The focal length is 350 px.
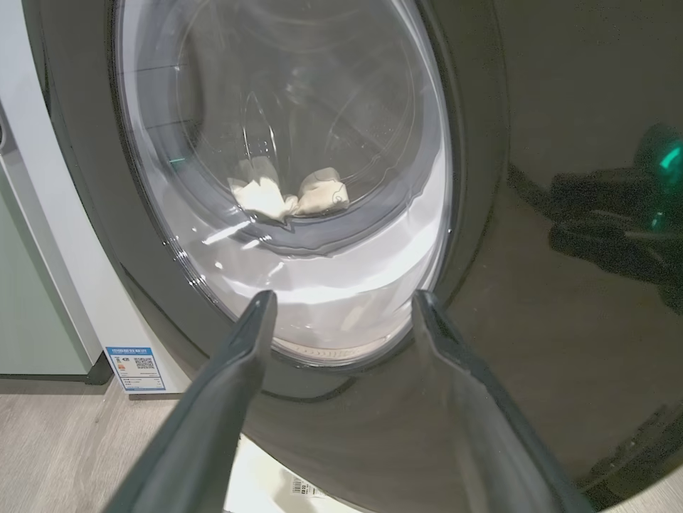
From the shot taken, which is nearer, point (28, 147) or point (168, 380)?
point (28, 147)

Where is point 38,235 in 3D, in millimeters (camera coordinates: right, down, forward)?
(-377, -26, 421)

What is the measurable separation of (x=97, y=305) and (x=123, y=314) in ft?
0.12

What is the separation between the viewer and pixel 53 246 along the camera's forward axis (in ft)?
1.44

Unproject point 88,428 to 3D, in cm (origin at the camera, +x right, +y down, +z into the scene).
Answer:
(-44.2, 30.1, 59.9)

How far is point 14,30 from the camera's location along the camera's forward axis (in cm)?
29.3

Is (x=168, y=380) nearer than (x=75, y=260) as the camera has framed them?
No

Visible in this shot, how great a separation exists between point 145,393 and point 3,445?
0.787 ft

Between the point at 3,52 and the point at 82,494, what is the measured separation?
595 mm

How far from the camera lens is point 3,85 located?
0.32m

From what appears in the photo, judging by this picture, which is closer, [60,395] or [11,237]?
[11,237]

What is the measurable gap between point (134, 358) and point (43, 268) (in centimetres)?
19.3

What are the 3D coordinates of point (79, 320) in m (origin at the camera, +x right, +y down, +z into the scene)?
(-0.390, 0.095, 0.511)

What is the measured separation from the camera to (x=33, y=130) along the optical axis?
0.35 meters

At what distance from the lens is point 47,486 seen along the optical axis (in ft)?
1.70

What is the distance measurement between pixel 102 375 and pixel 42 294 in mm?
240

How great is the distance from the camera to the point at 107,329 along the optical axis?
0.51 meters

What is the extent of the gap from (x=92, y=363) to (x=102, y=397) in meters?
0.12

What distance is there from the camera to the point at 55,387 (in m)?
0.66

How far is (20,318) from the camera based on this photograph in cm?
48.6

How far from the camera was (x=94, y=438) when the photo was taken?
23.03 inches
